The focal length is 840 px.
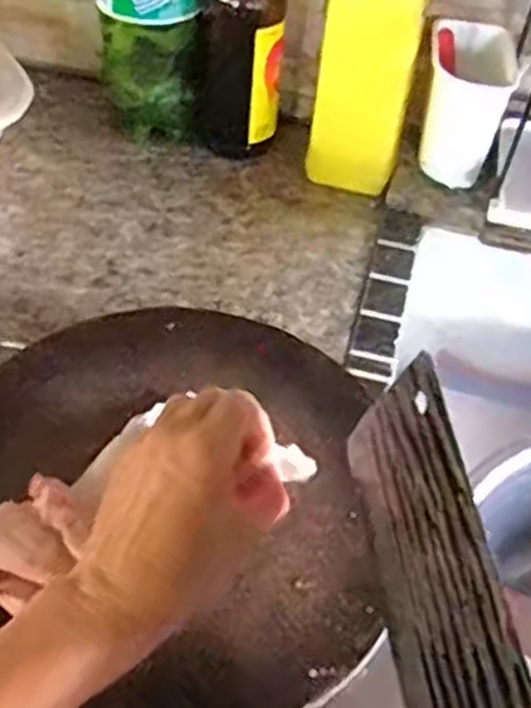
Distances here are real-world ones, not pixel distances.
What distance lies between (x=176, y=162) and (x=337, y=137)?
0.14 m

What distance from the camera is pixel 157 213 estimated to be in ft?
2.16

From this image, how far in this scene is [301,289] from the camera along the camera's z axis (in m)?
0.62

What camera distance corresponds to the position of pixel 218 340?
52.4cm

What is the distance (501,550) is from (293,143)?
376mm

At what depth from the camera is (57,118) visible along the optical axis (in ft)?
2.42

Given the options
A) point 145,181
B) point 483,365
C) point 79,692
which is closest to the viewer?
point 79,692

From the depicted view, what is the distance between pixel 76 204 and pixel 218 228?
0.12m

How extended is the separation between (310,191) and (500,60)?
0.18 meters

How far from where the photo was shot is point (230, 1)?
2.019 feet

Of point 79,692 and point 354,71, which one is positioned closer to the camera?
point 79,692

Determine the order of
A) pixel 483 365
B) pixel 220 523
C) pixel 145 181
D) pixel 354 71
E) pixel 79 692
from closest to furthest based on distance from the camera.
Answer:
pixel 79 692 → pixel 220 523 → pixel 354 71 → pixel 145 181 → pixel 483 365

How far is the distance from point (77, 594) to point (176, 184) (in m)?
0.40

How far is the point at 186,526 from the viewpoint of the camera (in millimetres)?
370

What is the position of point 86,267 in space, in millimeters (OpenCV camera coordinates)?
(-131, -64, 617)

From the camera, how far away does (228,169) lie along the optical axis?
2.293 feet

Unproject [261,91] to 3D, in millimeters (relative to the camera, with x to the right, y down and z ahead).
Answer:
(-4, -212, 667)

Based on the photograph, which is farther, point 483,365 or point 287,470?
point 483,365

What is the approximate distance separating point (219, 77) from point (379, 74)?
131 mm

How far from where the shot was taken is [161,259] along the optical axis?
62.6cm

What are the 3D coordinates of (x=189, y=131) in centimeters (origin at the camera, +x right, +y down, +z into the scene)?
(-6.5, -19.0, 71.0)

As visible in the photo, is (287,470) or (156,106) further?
(156,106)

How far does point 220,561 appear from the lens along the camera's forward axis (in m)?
0.39
